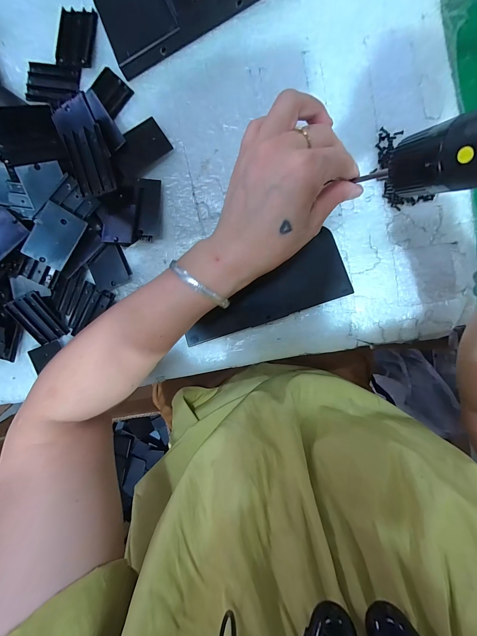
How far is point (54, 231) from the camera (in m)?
0.255
